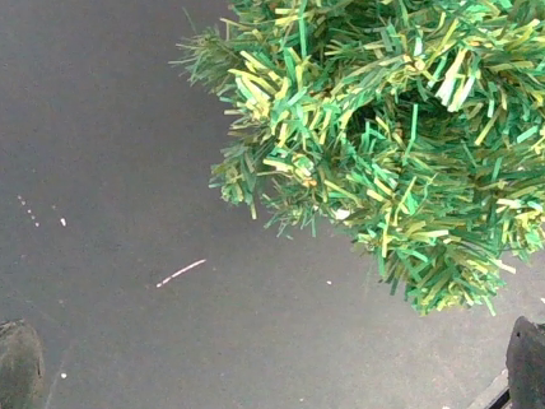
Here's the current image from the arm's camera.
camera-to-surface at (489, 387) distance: 38.5 cm
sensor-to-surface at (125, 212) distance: 39.8 cm
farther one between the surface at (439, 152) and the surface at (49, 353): the surface at (49, 353)
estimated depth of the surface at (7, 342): 8.5 cm
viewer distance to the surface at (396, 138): 19.7 cm
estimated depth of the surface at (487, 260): 20.0 cm
